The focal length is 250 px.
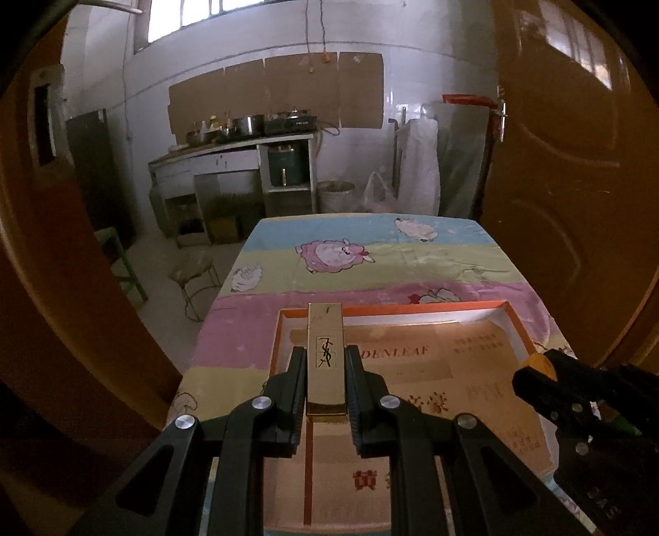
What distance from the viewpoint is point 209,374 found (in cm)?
25.6

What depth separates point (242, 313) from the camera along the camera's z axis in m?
0.332

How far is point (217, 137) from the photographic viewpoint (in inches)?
52.27

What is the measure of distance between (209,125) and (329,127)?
3.234 feet

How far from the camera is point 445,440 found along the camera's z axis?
0.061 metres

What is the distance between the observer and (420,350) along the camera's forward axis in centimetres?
27.0

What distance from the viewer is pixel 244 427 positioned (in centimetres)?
6.8

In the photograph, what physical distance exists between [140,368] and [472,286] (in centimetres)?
45.5

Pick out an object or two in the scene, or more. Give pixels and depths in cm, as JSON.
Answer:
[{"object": "gold rectangular lipstick case", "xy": [325, 355], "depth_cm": 11.5}, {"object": "shallow orange-rimmed cardboard box", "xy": [412, 308], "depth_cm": 28.8}, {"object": "striped cartoon-sheep cloth", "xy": [371, 256], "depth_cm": 43.0}]

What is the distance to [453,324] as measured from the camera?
0.297 m

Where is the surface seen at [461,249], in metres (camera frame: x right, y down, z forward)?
(0.265, -0.077, 0.445)

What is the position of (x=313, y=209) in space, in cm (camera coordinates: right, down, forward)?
(-9.2, -53.8, 168.0)

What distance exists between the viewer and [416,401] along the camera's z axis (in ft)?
0.728

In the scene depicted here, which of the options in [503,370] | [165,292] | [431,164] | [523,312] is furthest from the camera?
[165,292]

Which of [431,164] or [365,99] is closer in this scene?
[431,164]

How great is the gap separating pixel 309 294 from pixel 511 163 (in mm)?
917

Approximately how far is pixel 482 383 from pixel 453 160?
5.025 ft
